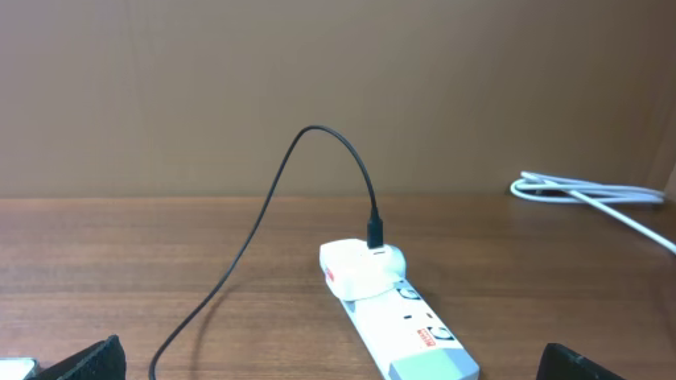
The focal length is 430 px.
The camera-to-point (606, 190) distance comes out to 0.621 m.
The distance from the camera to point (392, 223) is 0.553 m.
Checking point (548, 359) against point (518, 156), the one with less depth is point (548, 359).
